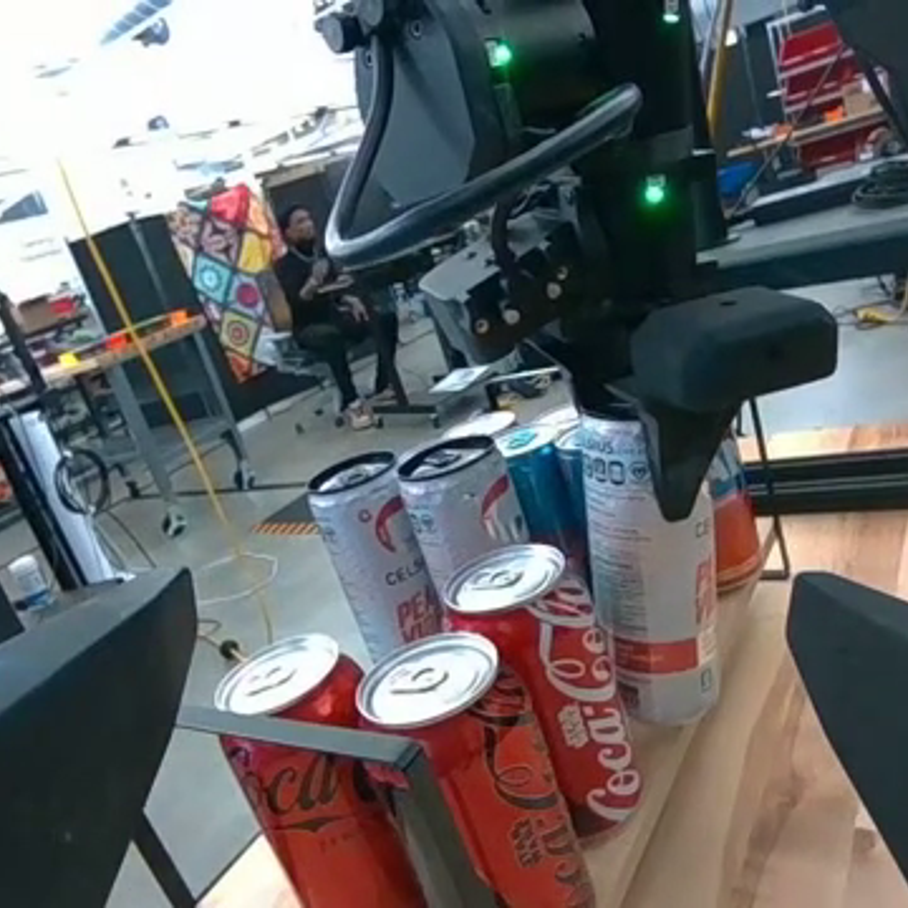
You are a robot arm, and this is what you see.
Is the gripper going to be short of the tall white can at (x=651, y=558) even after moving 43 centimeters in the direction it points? no
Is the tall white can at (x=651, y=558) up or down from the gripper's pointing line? In the gripper's frame, pointing straight at the tall white can at (x=651, y=558) requires the gripper to move down.
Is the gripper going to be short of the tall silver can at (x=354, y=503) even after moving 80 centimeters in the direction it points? no
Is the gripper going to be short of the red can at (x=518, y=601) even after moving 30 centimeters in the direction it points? no
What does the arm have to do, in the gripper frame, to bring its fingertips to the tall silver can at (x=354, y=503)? It's 4.7 centimeters left, 11.5 centimeters down and 30.7 centimeters forward in the gripper's frame.
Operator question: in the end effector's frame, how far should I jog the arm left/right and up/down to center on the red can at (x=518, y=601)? In the gripper's own frame, pointing the fingers straight at the red can at (x=518, y=601) calls for a shift of 2.8 centimeters right and 10.9 centimeters down.
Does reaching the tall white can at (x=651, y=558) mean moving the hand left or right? For the tall white can at (x=651, y=558), it's right.
